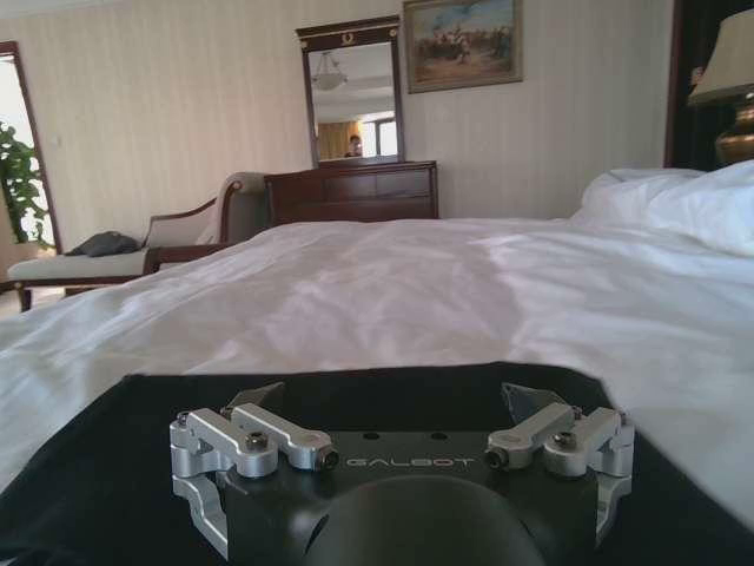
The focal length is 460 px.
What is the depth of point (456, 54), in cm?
322.5
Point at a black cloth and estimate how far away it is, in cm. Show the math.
Position in the image: (111, 242)
Edges: (75, 247), (134, 240)
Size in the image = √((134 − 75)² + (247 − 240)²) = 59 px
Real size ≈ 46.8 cm
Distance = focal length × real size / size in the image = 460 × 46.8 / 59 = 364.9 cm
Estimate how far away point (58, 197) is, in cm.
390.1
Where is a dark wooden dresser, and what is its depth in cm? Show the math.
Position in the image: (391, 191)
Edges: (268, 198), (437, 188)
Size in the image = √((437 − 268)² + (198 − 188)²) = 169 px
Real size ≈ 114.4 cm
Distance = focal length × real size / size in the image = 460 × 114.4 / 169 = 311.4 cm
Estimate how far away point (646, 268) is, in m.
0.576
